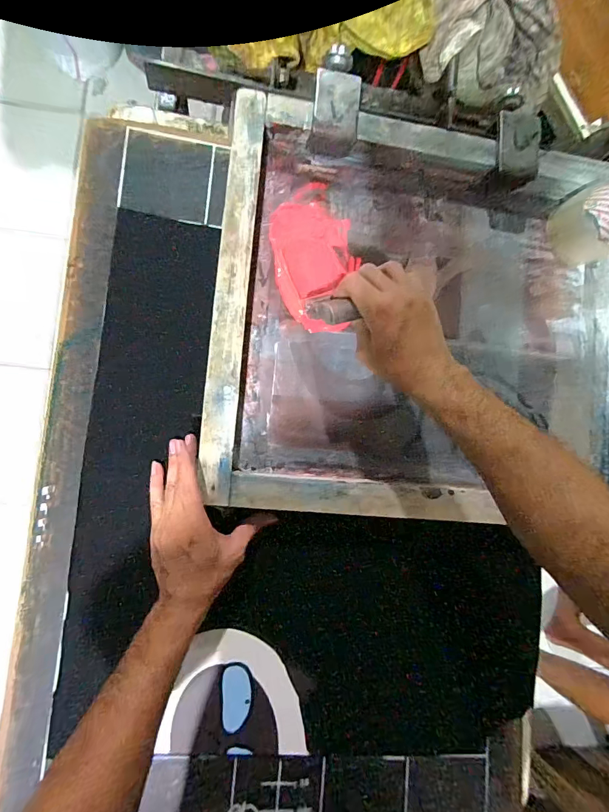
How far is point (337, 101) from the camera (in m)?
0.441
